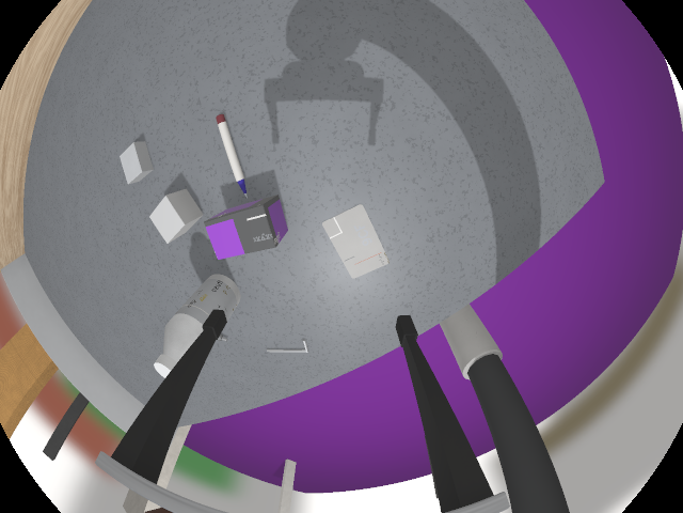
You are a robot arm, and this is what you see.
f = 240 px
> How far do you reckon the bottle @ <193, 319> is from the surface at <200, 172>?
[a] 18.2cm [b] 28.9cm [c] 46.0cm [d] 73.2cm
a
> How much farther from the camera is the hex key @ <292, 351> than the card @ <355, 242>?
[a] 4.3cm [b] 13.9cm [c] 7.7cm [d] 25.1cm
c
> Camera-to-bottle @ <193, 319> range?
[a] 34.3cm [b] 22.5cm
b
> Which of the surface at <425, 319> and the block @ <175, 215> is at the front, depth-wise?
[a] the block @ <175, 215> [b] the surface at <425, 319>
a
